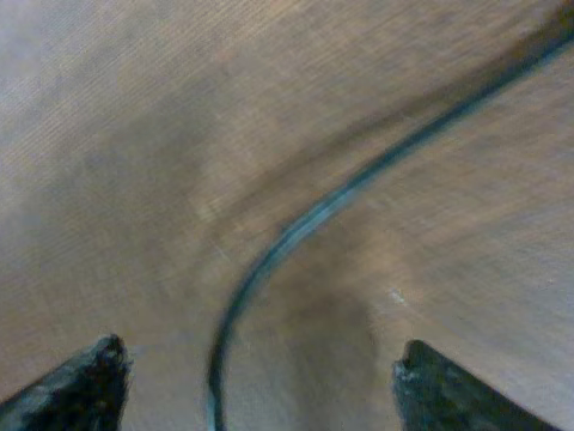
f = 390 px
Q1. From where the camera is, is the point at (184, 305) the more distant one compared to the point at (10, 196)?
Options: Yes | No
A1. No

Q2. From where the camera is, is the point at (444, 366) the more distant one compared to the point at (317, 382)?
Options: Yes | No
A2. No

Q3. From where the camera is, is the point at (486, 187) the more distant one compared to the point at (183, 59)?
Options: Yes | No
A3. No

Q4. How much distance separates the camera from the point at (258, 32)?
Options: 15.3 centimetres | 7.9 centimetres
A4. 15.3 centimetres

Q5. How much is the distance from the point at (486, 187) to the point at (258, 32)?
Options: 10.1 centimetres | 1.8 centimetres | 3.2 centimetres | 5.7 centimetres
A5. 10.1 centimetres

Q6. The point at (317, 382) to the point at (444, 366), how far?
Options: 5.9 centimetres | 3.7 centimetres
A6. 5.9 centimetres

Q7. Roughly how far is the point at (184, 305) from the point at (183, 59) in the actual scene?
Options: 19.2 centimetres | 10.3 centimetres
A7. 10.3 centimetres

